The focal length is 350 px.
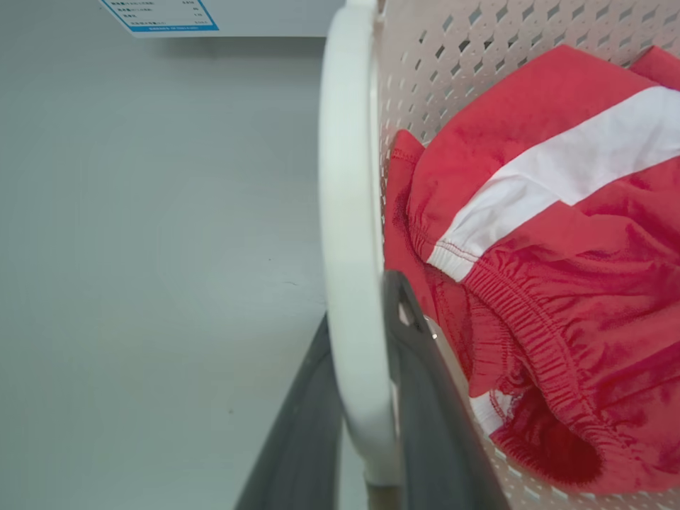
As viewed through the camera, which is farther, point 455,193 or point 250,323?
point 250,323

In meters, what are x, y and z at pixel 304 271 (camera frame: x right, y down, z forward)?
(-0.025, 0.012, 0.250)

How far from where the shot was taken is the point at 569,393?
126 millimetres

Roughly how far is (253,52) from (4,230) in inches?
8.10

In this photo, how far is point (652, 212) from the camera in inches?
5.69

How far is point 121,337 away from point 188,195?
10.6 cm

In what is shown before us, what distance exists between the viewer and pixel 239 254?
253mm

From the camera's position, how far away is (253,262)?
252 millimetres

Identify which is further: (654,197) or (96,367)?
(96,367)

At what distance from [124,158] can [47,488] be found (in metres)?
0.219

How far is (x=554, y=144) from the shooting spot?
0.493 ft

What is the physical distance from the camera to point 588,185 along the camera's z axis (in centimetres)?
15.3

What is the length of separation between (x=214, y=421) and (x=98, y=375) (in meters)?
0.081

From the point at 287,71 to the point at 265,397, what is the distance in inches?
9.13

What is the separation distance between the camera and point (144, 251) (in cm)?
24.9

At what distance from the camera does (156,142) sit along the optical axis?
250 millimetres

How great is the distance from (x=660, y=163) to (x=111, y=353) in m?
0.333

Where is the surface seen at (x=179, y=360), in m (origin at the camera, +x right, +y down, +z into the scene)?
(-0.110, 0.073, 0.243)

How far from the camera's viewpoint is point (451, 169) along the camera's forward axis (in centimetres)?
15.2

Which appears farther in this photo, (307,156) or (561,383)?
(307,156)

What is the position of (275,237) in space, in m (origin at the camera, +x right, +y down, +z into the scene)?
(-0.045, -0.012, 0.254)
